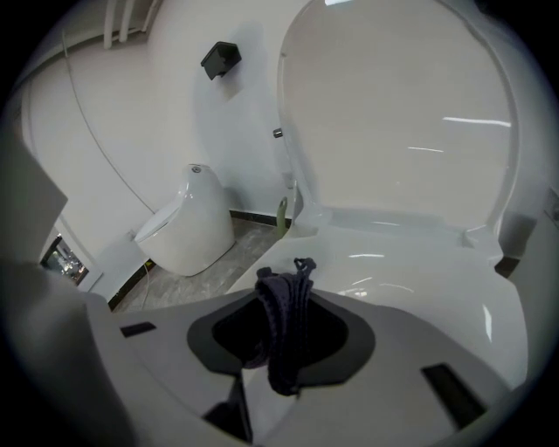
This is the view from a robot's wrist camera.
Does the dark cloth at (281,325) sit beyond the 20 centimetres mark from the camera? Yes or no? No
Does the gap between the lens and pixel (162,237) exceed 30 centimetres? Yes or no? Yes
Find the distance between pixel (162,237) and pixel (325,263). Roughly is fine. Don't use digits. Seventy-nine centimetres
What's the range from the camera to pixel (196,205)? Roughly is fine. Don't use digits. Sixty-five centimetres
